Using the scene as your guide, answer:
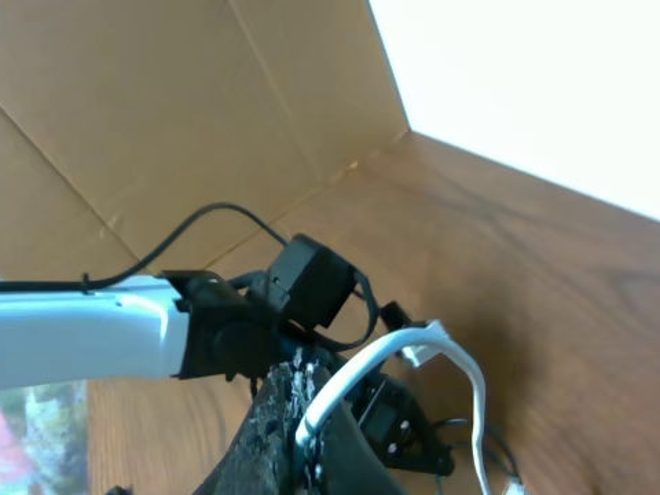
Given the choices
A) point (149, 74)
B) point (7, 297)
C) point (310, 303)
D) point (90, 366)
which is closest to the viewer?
point (7, 297)

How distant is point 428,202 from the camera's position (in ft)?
2.506

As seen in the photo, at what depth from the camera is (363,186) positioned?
875mm

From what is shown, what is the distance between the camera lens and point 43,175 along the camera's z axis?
681 mm

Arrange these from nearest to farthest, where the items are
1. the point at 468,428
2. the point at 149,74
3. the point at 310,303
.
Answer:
the point at 310,303 < the point at 468,428 < the point at 149,74

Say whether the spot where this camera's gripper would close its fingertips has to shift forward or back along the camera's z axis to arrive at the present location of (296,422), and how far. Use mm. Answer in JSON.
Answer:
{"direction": "back", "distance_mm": 20}

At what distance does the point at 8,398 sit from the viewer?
0.818 m

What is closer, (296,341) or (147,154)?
(296,341)

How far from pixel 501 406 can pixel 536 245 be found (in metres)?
0.234

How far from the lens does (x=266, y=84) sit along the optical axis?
78.5cm

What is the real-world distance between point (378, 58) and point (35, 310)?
2.578 ft

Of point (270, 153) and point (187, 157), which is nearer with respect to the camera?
point (187, 157)

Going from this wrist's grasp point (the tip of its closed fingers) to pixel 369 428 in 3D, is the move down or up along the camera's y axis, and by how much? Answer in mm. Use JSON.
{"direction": "down", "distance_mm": 105}

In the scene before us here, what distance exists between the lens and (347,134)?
0.902 m

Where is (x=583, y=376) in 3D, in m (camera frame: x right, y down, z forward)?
(0.253, 0.129, 0.472)

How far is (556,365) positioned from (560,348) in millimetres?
21

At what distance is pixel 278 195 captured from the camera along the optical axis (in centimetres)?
89.7

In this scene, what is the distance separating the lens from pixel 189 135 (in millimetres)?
761

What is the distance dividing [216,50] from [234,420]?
578mm

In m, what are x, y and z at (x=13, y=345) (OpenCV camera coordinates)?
(-0.166, 0.052, 0.218)

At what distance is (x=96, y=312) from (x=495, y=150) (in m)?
0.687

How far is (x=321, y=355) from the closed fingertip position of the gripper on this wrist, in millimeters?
286

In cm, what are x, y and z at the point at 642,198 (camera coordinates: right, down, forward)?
(38.1, -6.0, 58.0)

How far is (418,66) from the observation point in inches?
31.69

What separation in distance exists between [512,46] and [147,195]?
0.614 m

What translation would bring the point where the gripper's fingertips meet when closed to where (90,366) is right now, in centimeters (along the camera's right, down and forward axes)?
(-13.2, 3.6, 15.5)

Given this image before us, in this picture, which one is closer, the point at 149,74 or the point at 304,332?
the point at 304,332
